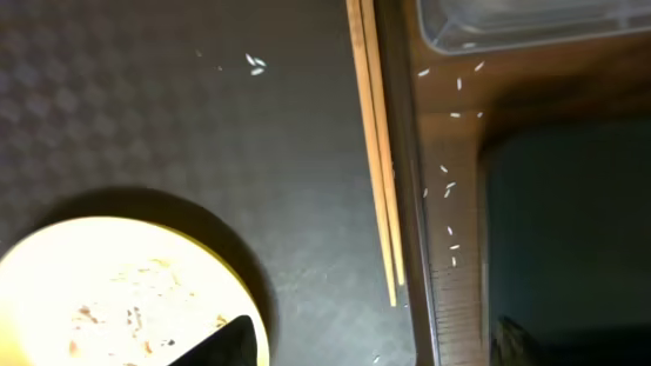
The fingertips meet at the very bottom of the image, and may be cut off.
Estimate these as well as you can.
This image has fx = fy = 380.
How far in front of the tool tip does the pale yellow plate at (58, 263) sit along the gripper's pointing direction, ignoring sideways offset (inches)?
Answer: Something like 5.4 in.
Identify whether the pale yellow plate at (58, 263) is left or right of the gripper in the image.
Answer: Left, no doubt.
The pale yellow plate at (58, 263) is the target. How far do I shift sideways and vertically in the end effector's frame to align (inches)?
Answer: It's 8.1 in to the left and 2.5 in down.
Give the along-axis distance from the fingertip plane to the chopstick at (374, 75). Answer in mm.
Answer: About 166 mm along the axis.
